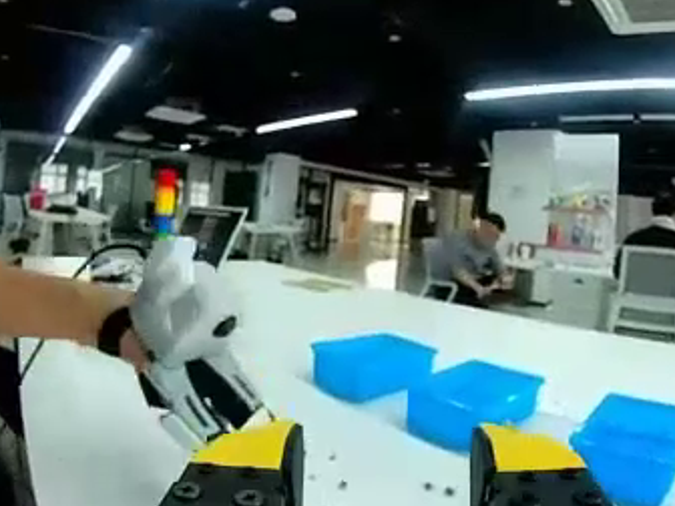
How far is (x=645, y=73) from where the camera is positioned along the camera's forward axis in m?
2.794

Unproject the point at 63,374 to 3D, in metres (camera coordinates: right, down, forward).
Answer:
(-0.400, 0.178, 0.503)

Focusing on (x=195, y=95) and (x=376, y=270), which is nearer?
(x=376, y=270)

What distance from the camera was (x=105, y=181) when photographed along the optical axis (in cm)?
536.2

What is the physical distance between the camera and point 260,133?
5.291 meters

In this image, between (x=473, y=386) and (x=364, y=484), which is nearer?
(x=364, y=484)

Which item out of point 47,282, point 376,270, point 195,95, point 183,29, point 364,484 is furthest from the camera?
point 195,95

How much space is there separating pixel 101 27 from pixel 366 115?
3212 mm

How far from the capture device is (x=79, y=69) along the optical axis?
4.124 m

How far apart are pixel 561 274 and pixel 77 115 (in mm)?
6446

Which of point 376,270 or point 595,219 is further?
point 376,270

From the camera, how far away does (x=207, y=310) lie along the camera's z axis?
281mm

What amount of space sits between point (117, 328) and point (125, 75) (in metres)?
5.353

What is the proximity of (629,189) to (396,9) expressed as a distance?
3722 millimetres

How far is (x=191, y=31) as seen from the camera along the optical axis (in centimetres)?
348.6

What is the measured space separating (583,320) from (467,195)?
2.304 meters

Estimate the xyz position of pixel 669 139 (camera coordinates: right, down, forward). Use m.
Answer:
(4.185, -1.408, 4.023)

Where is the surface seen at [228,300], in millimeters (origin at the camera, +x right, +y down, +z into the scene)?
(-79, 34, 297)

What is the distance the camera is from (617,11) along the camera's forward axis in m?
1.880

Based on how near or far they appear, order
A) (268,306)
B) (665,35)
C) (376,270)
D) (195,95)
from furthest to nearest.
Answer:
(195,95)
(376,270)
(665,35)
(268,306)

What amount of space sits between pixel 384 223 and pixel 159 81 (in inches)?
131.44

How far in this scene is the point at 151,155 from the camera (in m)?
5.587

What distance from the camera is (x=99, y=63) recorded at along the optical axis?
3998mm
